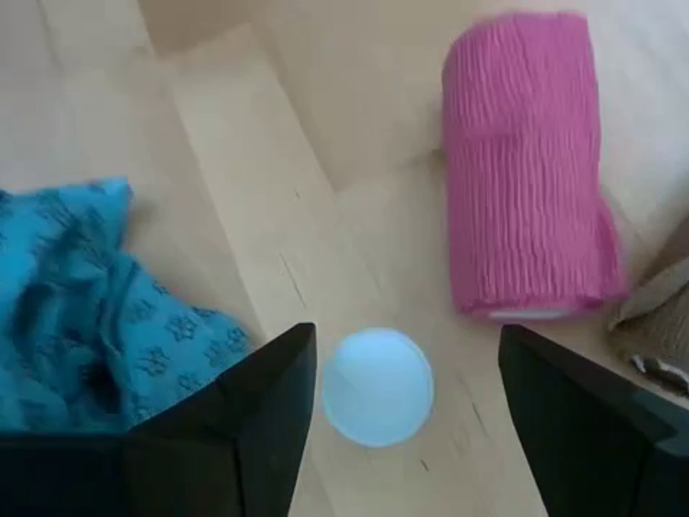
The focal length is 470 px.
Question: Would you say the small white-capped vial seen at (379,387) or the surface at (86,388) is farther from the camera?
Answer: The surface at (86,388)

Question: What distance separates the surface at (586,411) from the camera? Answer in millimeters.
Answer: Roughly 69 millimeters

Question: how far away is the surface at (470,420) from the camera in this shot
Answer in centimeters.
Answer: Roughly 16.6 centimeters

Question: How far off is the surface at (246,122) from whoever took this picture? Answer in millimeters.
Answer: Roughly 217 millimeters

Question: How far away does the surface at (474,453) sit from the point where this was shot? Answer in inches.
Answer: Roughly 6.4 inches

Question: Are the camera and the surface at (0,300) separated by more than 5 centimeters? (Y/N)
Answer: Y

